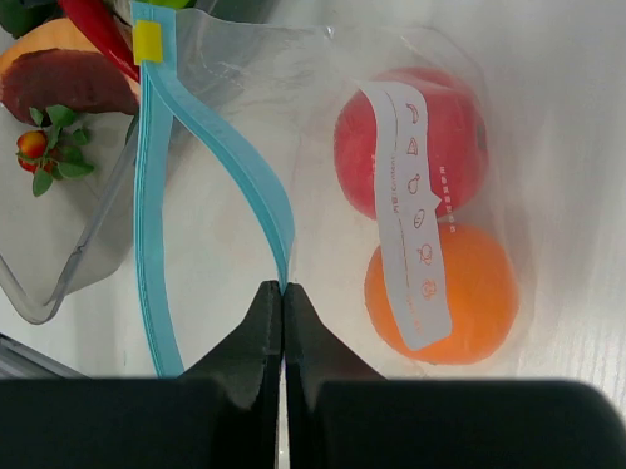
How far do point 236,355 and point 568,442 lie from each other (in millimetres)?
66

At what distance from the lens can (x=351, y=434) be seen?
32mm

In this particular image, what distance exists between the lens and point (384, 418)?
0.03m

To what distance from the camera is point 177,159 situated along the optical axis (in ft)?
1.32

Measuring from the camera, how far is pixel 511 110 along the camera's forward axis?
27.2 cm

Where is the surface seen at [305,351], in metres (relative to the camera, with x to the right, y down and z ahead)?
(-0.001, 0.022, 0.092)

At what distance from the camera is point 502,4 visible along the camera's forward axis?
266 millimetres

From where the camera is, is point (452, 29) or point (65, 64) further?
point (65, 64)

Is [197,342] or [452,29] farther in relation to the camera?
[197,342]

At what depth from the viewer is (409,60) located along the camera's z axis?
297mm

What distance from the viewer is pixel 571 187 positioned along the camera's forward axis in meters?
0.26

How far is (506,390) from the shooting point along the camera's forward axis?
3.5cm

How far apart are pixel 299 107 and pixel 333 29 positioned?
5.5 centimetres

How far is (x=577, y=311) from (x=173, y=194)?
30.7 centimetres

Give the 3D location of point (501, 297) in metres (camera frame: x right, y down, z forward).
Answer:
(0.091, 0.031, 0.243)

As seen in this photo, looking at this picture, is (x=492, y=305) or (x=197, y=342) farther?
(x=197, y=342)
